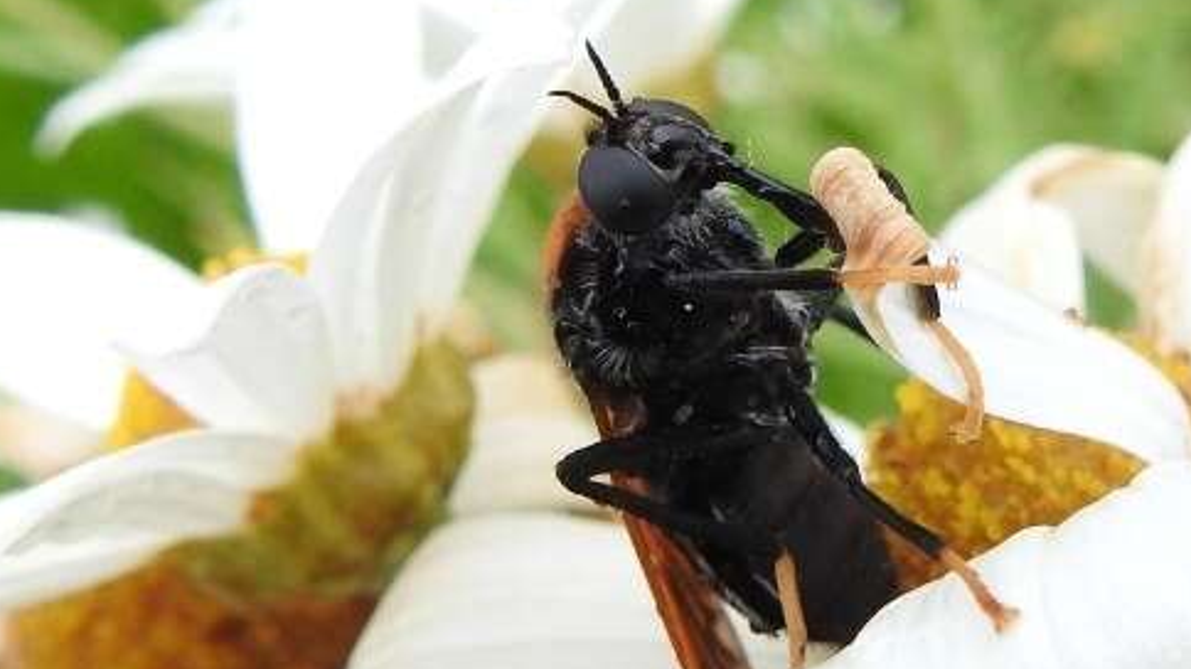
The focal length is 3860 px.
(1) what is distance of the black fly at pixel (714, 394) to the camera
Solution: 4.0 in
